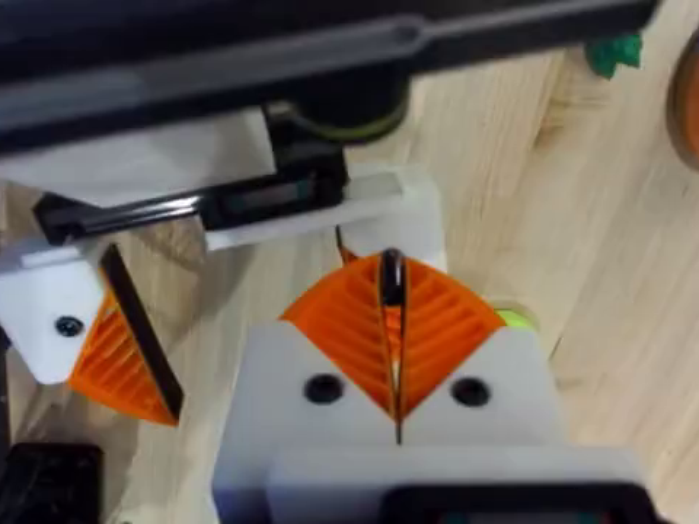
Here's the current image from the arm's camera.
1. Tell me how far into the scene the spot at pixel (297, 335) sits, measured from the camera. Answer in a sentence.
The depth of the spot at pixel (297, 335) is 12.8 centimeters.
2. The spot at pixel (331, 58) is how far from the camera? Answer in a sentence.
The scene depth at the spot at pixel (331, 58) is 7.2 centimeters.
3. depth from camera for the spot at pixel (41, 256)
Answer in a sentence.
From where the picture was taken, the spot at pixel (41, 256) is about 21.2 centimeters away.
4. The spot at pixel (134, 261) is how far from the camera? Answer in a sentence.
The spot at pixel (134, 261) lies at roughly 39.5 centimeters from the camera.
